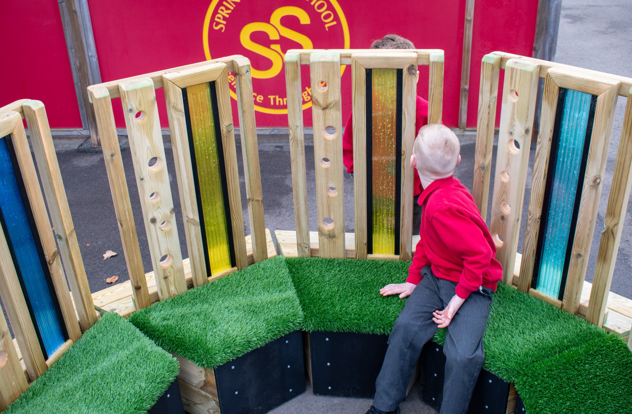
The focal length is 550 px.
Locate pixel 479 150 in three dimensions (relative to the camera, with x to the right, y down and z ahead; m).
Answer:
(0.87, -0.30, 2.95)

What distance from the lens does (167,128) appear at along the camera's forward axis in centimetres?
670

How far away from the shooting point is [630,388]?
96.2 inches

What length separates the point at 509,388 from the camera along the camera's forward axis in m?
2.60

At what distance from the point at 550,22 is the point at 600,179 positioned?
3583mm

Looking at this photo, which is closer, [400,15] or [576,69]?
[576,69]

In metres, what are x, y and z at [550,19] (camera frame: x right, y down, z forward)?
(2.33, -1.86, 5.50)

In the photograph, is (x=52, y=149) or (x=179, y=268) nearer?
(x=52, y=149)

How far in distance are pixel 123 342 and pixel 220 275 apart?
0.74 metres

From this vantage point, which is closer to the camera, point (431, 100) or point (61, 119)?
point (431, 100)

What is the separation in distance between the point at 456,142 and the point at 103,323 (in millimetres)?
2000

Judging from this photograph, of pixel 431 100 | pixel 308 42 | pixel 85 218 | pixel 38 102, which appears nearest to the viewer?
pixel 38 102

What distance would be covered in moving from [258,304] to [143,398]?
30.8 inches

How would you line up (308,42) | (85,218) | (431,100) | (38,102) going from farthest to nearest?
(308,42), (85,218), (431,100), (38,102)

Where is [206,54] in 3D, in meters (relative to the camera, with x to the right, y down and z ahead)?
(-1.22, -1.71, 6.18)

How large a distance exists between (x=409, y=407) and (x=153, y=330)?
145 cm

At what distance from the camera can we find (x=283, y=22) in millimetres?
5977

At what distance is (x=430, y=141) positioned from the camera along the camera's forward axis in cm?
260

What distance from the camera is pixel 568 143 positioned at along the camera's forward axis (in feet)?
8.57

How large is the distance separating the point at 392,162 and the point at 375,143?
0.15 metres

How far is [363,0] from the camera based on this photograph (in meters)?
5.78

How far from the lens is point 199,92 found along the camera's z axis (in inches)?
112

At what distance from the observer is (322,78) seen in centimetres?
291
